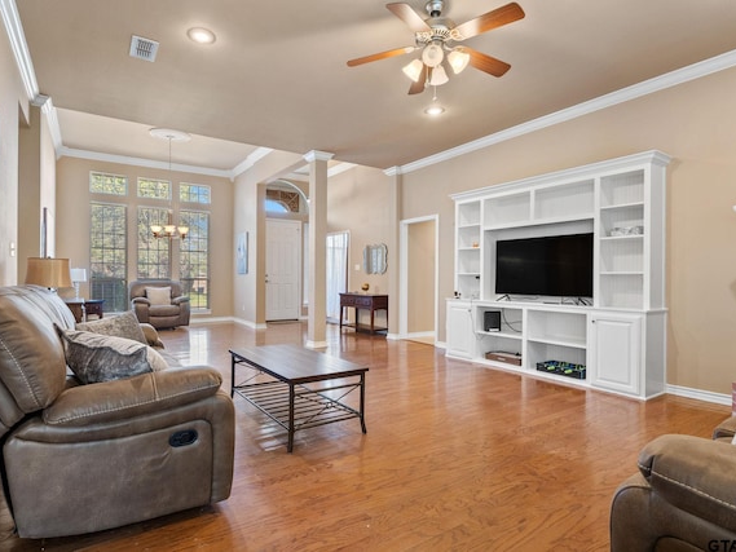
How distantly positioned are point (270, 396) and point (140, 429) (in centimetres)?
205

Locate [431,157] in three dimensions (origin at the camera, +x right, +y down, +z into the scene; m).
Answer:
(0.99, -1.87, 6.74)

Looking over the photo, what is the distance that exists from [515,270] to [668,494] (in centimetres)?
425

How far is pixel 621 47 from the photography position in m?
3.54

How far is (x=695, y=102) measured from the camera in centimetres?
396

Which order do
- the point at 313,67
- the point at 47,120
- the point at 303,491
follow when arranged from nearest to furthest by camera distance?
the point at 303,491 → the point at 313,67 → the point at 47,120

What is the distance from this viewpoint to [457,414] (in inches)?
135

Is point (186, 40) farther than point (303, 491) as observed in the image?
Yes

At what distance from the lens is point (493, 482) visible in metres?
2.30

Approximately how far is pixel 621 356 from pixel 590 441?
149 cm

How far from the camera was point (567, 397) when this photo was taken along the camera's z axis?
13.0ft

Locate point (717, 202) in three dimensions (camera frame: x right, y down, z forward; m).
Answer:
(3.06, -0.65, 3.81)

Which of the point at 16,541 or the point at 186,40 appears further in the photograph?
the point at 186,40

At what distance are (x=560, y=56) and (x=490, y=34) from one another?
77 centimetres

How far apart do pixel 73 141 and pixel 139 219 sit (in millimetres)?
1787

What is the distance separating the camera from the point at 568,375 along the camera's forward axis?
4.57 meters

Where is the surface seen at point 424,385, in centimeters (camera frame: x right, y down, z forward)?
(57, 111, 430)

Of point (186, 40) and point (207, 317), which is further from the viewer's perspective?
point (207, 317)

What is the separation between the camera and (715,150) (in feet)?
12.5

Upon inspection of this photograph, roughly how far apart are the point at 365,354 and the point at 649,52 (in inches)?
176

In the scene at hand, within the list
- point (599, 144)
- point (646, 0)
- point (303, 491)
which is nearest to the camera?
point (303, 491)

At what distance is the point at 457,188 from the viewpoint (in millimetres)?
6361

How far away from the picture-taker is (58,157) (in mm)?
7872
